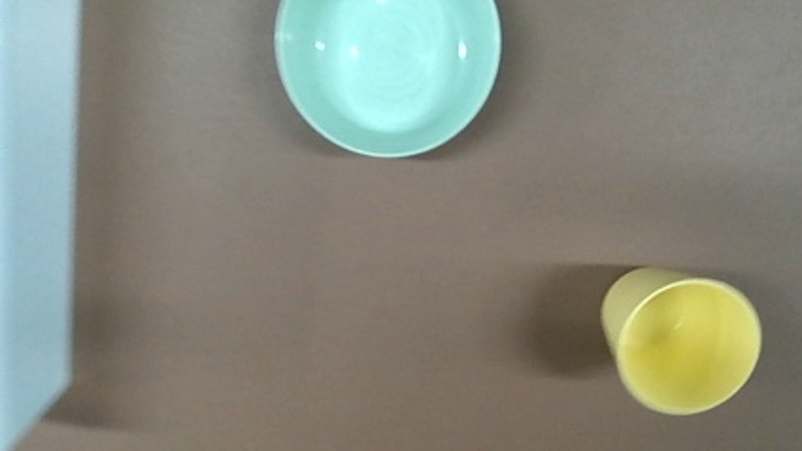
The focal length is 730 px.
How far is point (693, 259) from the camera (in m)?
0.47
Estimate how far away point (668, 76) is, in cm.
43.5
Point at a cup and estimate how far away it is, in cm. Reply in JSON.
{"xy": [684, 346], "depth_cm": 45.8}
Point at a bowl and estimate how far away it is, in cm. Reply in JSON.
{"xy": [387, 38], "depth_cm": 43.3}
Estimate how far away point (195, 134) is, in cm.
45.3
